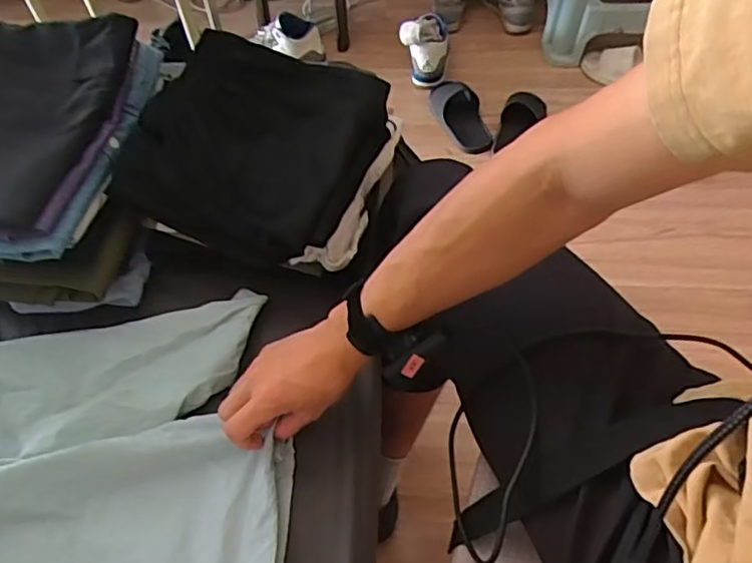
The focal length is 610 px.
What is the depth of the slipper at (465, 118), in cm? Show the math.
Edge pixels: (439, 84), (490, 150)
True size across the view ≈ 20.3 cm
Size in pixels = √((490 − 439)² + (150 − 84)²) = 83 px
Depth = focal length × true size ÷ size in pixels = 610 × 20.3 ÷ 83 = 149.2 cm
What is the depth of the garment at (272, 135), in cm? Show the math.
Edge pixels: (130, 131), (366, 224)
True size across the view ≈ 29.1 cm
Size in pixels = √((366 − 130)² + (224 − 131)²) = 254 px
Depth = focal length × true size ÷ size in pixels = 610 × 29.1 ÷ 254 = 69.9 cm
